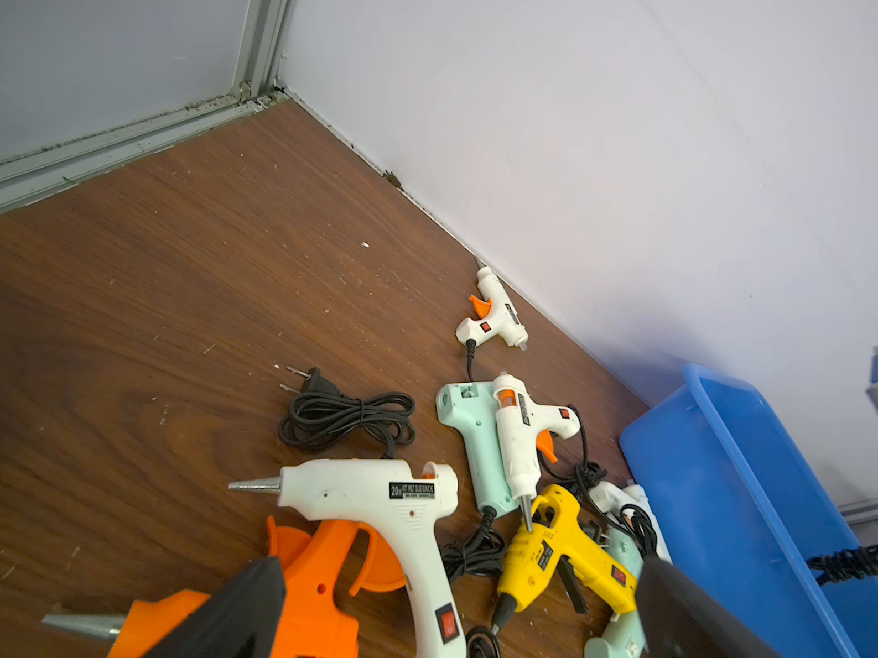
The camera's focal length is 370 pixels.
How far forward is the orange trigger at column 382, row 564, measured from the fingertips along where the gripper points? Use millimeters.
74 mm
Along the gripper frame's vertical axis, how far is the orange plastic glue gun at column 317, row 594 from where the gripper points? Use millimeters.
103 mm down
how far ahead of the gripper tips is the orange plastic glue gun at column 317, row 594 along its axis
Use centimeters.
5.8 cm
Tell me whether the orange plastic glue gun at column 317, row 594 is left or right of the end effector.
Left
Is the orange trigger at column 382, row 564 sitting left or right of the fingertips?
Left
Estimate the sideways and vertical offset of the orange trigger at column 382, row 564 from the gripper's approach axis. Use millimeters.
39 mm left; 104 mm down
